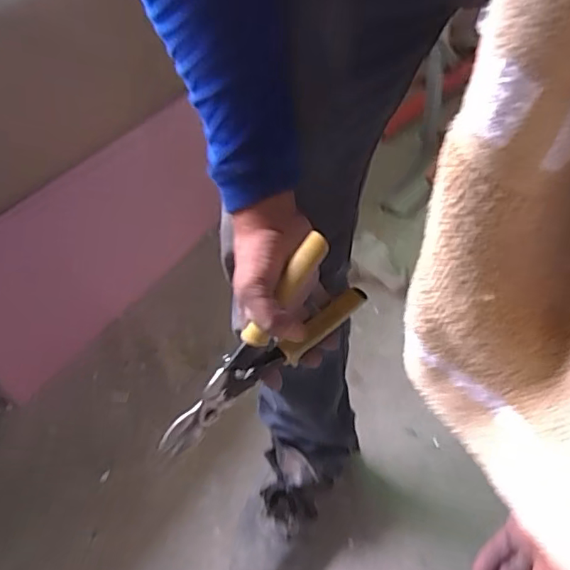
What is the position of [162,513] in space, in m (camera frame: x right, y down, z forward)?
(-0.191, 0.357, 0.782)

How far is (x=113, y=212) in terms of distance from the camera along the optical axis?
1.15m

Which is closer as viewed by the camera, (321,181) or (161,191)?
(321,181)

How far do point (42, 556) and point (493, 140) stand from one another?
2.788ft

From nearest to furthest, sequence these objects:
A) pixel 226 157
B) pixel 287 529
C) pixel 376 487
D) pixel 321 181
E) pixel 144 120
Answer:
pixel 226 157, pixel 321 181, pixel 287 529, pixel 376 487, pixel 144 120

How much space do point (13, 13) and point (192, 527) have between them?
92.0 cm

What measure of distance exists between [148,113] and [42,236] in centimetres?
37.7

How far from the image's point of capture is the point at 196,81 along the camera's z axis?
0.42 m

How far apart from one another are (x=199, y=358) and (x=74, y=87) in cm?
59.2

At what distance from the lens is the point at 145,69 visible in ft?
3.91

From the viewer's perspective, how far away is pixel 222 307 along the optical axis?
109.6cm

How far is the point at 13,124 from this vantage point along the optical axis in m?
0.96

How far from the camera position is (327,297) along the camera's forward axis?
0.52m

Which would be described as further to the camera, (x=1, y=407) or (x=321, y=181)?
(x=1, y=407)

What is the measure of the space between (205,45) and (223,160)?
8.0 cm

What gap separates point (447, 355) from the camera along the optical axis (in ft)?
0.51

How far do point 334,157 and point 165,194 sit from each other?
817 millimetres

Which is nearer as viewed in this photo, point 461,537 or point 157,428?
point 461,537

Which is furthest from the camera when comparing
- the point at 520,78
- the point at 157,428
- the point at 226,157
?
the point at 157,428

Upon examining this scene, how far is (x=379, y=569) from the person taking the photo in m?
0.70

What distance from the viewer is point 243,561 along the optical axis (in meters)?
0.67

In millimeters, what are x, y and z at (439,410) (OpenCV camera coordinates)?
(48, 40, 165)

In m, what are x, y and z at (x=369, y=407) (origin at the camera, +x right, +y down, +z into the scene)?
(0.147, 0.219, 0.917)
